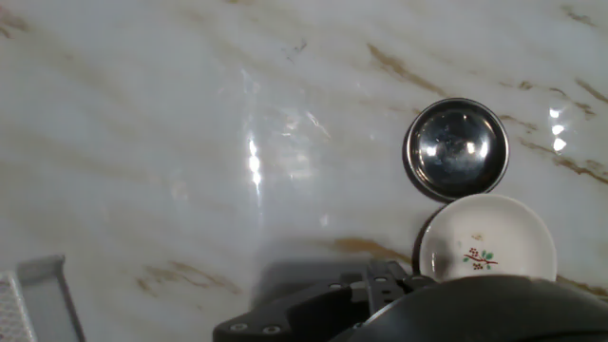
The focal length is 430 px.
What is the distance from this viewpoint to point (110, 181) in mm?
316

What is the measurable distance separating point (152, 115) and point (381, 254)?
0.661 feet

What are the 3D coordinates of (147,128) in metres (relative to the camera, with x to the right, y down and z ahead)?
(-0.120, -0.033, 0.318)

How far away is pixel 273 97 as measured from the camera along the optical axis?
0.33 metres

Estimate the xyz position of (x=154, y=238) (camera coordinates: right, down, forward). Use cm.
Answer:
(-11.5, 4.9, 31.7)

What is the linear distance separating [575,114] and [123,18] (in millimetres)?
356

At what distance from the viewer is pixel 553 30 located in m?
0.34

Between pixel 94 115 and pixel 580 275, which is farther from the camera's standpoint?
pixel 580 275

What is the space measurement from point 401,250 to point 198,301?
15.8 cm

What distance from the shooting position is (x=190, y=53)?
1.056 feet

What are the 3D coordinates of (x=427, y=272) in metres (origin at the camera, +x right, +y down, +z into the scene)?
(0.087, 0.074, 0.320)

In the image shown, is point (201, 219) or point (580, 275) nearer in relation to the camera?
point (201, 219)

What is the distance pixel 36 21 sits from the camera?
0.31 m

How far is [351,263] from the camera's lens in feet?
1.08

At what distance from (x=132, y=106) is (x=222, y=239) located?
0.389 ft

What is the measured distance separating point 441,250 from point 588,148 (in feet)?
0.48

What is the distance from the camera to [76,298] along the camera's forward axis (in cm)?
31.3

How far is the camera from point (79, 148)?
0.31 metres

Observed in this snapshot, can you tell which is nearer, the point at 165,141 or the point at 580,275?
the point at 165,141

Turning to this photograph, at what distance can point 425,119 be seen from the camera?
329 millimetres

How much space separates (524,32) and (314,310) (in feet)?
1.04
